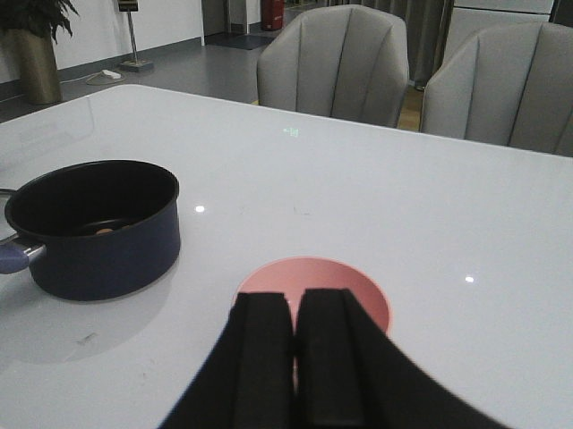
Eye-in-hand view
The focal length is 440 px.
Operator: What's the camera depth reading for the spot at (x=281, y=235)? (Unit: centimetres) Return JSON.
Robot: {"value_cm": 56.5}
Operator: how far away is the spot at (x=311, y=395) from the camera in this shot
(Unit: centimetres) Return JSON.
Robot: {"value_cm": 7.7}
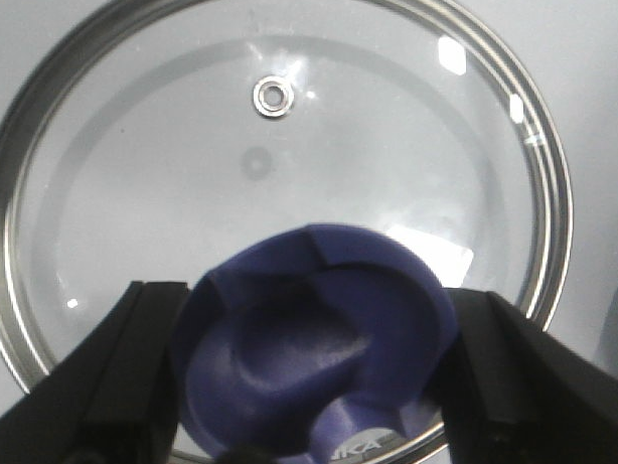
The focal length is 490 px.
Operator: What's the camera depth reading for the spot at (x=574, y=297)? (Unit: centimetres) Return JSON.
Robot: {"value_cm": 19.5}
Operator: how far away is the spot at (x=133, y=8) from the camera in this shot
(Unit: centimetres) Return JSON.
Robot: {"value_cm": 14.6}
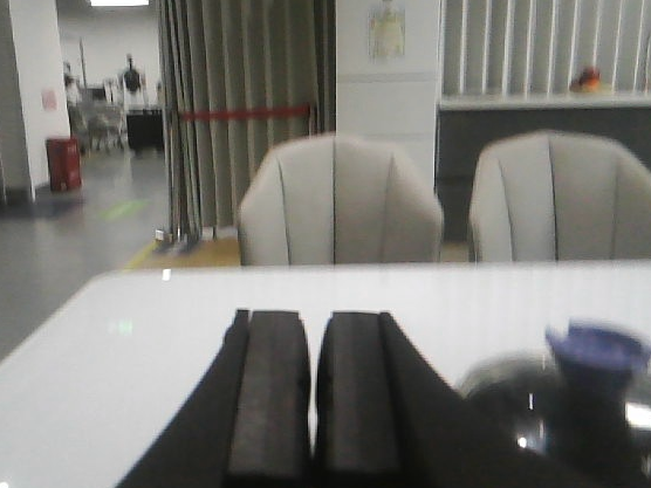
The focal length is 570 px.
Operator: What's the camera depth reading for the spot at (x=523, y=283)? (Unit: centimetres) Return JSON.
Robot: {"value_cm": 86.5}
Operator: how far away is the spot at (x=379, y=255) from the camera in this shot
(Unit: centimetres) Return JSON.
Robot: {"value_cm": 139.1}
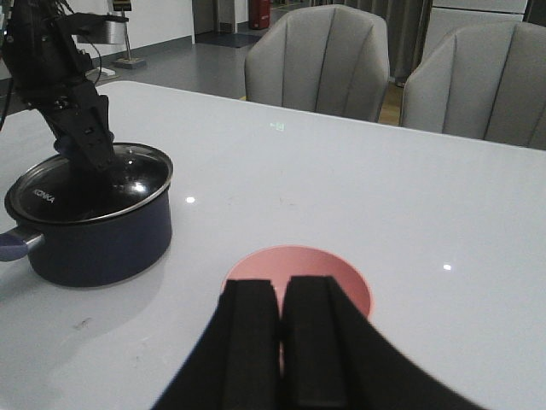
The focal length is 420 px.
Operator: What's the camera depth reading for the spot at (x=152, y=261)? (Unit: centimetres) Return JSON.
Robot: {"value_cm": 48.3}
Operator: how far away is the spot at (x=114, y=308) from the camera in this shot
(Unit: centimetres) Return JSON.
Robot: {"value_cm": 43.1}
